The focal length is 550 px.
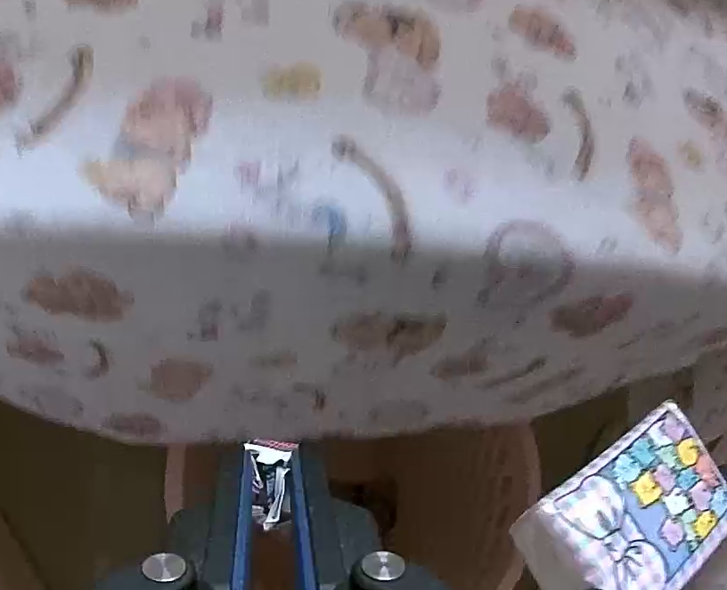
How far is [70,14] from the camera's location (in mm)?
146

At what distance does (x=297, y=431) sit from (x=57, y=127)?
0.644 ft

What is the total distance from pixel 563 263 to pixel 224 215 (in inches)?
3.88

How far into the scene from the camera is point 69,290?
5.46 inches

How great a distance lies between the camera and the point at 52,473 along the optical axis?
448 millimetres

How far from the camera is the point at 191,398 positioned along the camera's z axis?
23.0 centimetres

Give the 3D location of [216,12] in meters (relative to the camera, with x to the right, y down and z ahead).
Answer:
(-0.045, -0.095, 0.160)

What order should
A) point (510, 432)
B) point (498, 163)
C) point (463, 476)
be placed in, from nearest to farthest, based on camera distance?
point (498, 163)
point (510, 432)
point (463, 476)

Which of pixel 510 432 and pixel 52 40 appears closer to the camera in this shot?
pixel 52 40

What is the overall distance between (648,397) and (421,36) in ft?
1.17

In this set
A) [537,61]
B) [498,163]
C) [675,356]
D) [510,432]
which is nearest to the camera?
[498,163]

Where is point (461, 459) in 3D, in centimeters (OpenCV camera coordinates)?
(8.2, 13.0, 42.3)

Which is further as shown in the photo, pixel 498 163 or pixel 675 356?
pixel 675 356

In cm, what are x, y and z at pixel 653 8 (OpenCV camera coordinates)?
(17.4, -16.2, 25.1)

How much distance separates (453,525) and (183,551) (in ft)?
1.25

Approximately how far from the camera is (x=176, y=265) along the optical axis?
13.6 centimetres

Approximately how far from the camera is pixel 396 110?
159 millimetres

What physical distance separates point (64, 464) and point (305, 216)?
0.46 meters

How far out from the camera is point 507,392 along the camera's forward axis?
0.25 m

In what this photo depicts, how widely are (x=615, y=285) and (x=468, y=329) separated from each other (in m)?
0.05

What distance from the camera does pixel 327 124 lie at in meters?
0.15

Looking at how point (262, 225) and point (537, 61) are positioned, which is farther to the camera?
point (537, 61)

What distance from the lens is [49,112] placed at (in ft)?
0.42
